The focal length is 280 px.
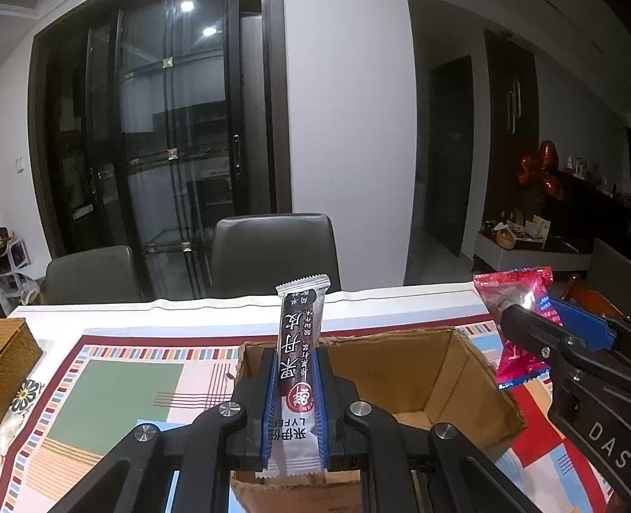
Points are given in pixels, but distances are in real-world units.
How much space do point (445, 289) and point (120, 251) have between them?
0.869 meters

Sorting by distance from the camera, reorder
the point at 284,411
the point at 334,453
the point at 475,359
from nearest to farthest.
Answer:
1. the point at 334,453
2. the point at 284,411
3. the point at 475,359

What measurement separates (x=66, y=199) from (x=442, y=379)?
212.6 cm

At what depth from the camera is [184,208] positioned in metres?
1.338

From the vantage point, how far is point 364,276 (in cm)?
144.9

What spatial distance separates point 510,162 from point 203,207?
8.103 feet

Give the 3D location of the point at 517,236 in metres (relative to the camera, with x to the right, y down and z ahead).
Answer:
(1.668, -0.206, 1.866)

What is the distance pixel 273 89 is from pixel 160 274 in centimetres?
119.7

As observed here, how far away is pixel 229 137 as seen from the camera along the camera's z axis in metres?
1.204

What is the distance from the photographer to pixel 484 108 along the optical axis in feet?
6.207

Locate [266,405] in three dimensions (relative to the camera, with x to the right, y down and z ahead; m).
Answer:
(-0.015, 0.046, 0.077)

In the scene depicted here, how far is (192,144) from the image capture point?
1208mm

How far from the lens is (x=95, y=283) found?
610 mm

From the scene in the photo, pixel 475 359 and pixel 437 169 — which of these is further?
pixel 437 169

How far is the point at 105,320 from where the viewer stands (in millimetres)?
511

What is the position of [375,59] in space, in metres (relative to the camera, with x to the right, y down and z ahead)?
(0.289, -0.901, 1.024)

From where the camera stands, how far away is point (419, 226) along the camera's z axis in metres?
3.487

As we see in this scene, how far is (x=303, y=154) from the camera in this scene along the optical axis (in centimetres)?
118.3

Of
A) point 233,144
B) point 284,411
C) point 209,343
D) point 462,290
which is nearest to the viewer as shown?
point 284,411

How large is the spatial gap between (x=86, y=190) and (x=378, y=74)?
1869 millimetres

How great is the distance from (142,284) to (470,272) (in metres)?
2.650

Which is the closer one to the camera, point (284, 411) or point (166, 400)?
point (284, 411)

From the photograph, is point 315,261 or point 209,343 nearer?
point 209,343
